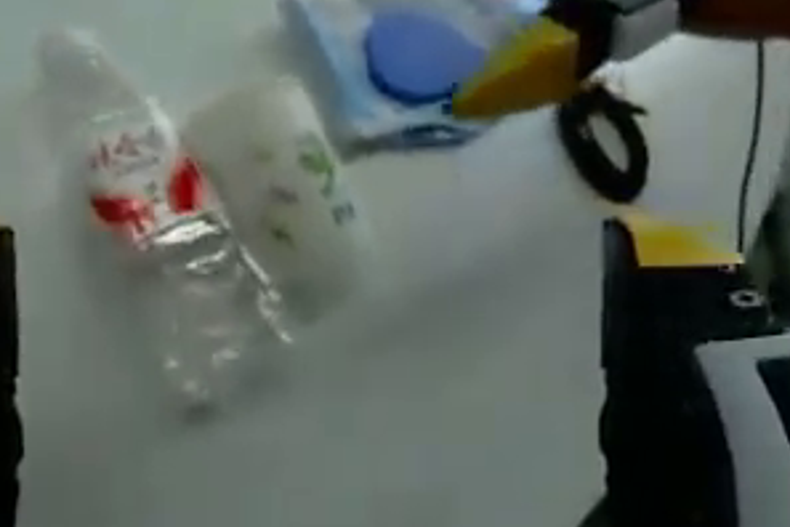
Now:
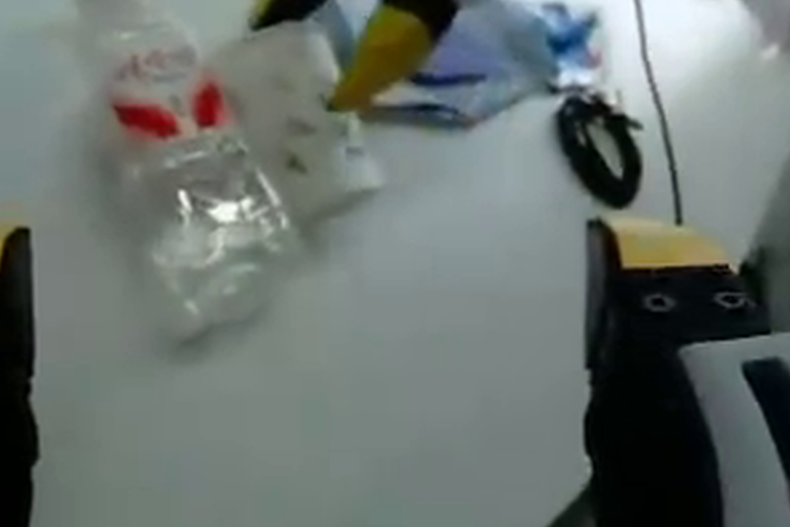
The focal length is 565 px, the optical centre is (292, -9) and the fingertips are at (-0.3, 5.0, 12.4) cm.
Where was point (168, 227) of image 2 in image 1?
[159, 310]
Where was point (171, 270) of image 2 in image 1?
[167, 344]
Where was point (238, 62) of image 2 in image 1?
[212, 134]
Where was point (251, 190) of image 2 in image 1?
[237, 266]
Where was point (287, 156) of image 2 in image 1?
[272, 227]
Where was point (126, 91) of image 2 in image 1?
[99, 182]
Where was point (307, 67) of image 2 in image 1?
[285, 129]
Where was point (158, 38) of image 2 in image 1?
[126, 121]
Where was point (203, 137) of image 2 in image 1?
[183, 219]
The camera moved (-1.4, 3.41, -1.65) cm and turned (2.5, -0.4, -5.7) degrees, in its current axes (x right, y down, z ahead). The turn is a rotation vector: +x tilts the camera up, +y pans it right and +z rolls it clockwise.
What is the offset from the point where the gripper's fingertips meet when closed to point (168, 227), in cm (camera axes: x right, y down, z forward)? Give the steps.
Same point in image 1: (159, 310)
Lens distortion: too large to triangulate
Depth by eye ≈ 19.7 cm
Right of the camera ≈ -4.7 cm
Down from the camera ≈ 8.9 cm
From the fingertips = (right, down, depth) − fingertips = (-4.7, 8.9, 19.7) − (-0.3, 5.0, 12.4) = (-4.4, 3.9, 7.3) cm
Between the fingers? no
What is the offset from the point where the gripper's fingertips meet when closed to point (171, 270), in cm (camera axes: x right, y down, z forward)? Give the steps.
Same point in image 1: (167, 344)
Lens distortion: too large to triangulate
Depth by eye ≈ 19.5 cm
Right of the camera ≈ -4.7 cm
Down from the camera ≈ 10.7 cm
From the fingertips = (right, down, depth) − fingertips = (-4.7, 10.7, 19.5) − (-0.3, 5.0, 12.4) = (-4.4, 5.7, 7.1) cm
Between the fingers? no
